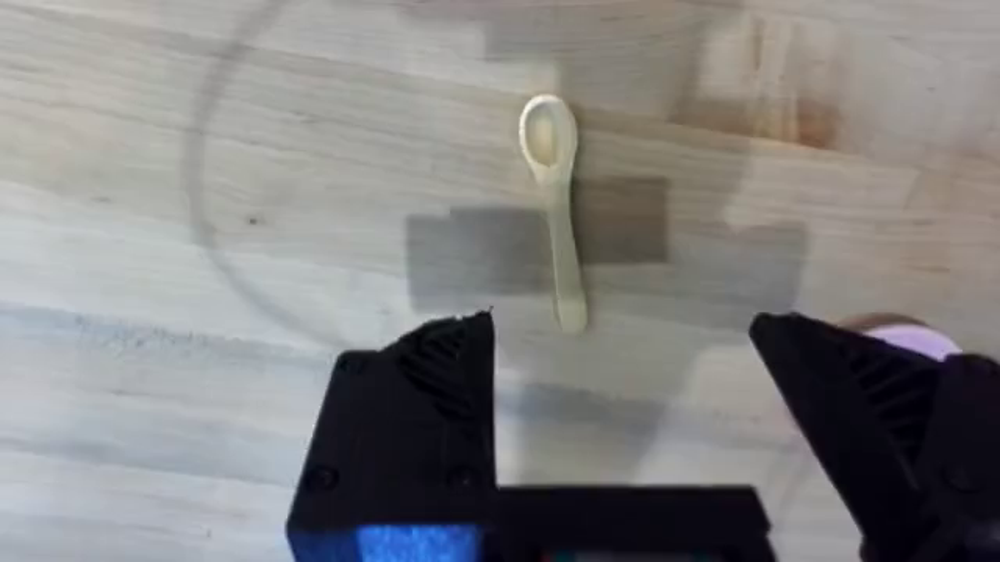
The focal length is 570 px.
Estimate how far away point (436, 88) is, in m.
0.239
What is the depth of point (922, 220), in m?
0.258
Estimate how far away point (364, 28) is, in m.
0.231
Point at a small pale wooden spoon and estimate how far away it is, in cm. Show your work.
Position in the image: (550, 203)
Edges: (544, 94), (566, 331)
Apparent span = √((566 - 544)² + (331 - 94)²) = 238 px
Actual span ≈ 11.1 cm
Distance from the camera = focal length · actual span / apparent span = 570 · 11.1 / 238 = 26.6 cm
